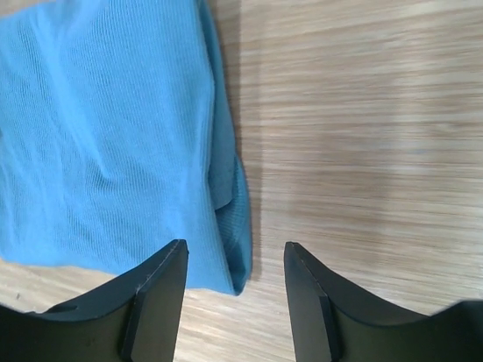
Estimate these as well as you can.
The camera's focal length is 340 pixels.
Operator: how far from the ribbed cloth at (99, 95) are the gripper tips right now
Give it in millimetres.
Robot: Approximately 120 millimetres.
